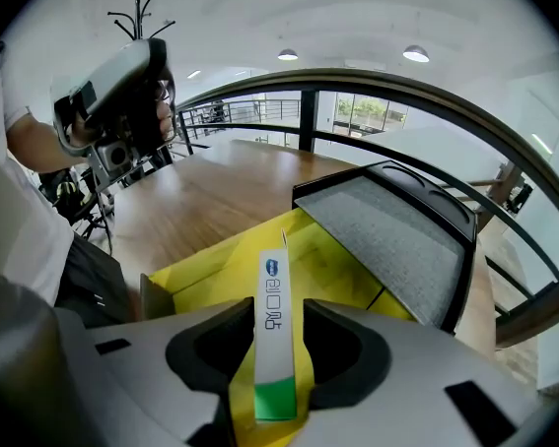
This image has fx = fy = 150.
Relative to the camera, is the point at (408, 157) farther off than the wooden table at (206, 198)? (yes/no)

Yes

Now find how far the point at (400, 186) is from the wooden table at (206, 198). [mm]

About 401 millimetres

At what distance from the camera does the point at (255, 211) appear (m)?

About 0.298 metres

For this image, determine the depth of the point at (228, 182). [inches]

About 15.1 inches

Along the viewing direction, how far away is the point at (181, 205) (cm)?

About 32.7 centimetres

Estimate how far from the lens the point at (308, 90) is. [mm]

About 443 millimetres

